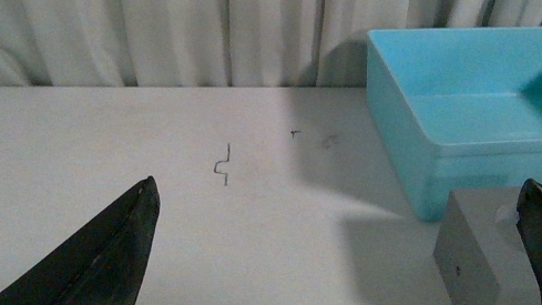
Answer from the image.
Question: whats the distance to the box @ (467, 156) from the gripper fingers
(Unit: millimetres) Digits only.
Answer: 308

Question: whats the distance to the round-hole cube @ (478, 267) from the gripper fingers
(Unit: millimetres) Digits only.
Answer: 263

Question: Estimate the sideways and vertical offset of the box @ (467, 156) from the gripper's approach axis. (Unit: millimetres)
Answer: 142 right and 166 down

